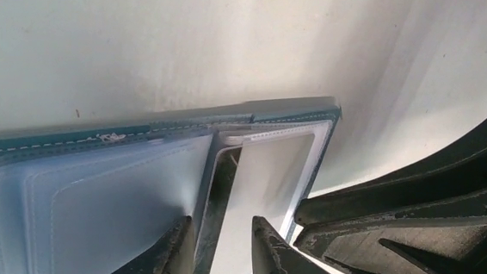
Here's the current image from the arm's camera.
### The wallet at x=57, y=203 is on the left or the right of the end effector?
left

